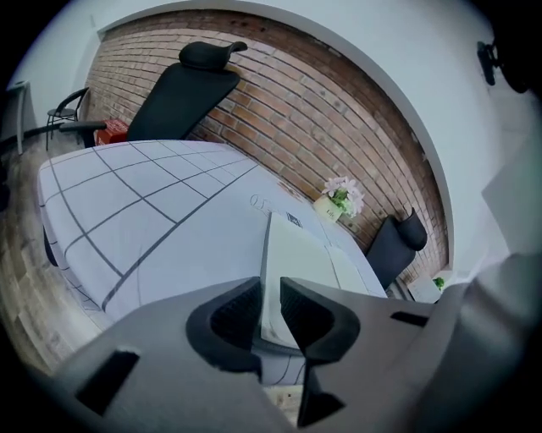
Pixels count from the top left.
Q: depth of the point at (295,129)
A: Looks like 20 in.
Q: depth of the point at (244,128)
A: Looks like 21 in.
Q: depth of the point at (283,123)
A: Looks like 20 in.
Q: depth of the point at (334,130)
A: Looks like 19 in.
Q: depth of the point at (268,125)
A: Looks like 20 in.
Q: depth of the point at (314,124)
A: Looks like 19 in.
